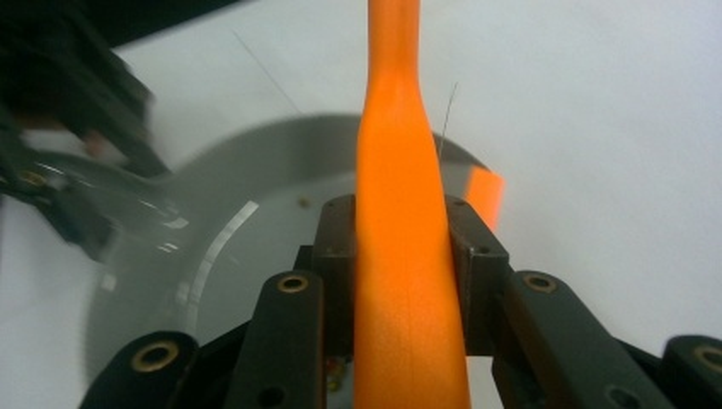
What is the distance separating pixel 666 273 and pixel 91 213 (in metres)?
0.245

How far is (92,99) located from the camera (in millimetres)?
173

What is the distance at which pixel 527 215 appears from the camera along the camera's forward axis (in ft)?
0.587

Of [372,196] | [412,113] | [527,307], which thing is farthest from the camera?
[412,113]

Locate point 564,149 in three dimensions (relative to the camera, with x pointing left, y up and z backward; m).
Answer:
(-0.111, 0.030, -0.200)

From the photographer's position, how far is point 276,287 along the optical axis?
70 millimetres

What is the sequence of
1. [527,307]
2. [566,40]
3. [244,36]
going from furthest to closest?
[244,36] → [566,40] → [527,307]

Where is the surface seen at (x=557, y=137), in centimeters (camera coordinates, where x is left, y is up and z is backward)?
(-11.0, 3.7, -20.5)

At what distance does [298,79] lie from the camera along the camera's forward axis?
27.6 centimetres

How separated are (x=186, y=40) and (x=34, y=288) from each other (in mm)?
239

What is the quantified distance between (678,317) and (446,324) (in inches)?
4.95

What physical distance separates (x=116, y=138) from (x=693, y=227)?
27.1 centimetres

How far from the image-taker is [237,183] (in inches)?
7.84

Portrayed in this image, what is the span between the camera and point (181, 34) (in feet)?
1.120

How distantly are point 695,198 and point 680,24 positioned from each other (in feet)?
0.509

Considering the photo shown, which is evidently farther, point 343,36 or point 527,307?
point 343,36

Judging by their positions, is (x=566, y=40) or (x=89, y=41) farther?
(x=566, y=40)

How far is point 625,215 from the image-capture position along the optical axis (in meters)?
0.171

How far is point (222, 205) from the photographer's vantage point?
199 millimetres

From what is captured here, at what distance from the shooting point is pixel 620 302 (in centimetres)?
14.8

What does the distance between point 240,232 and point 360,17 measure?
0.722ft

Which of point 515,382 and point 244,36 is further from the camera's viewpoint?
point 244,36

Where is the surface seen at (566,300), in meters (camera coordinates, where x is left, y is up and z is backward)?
(-0.037, -0.017, -0.066)
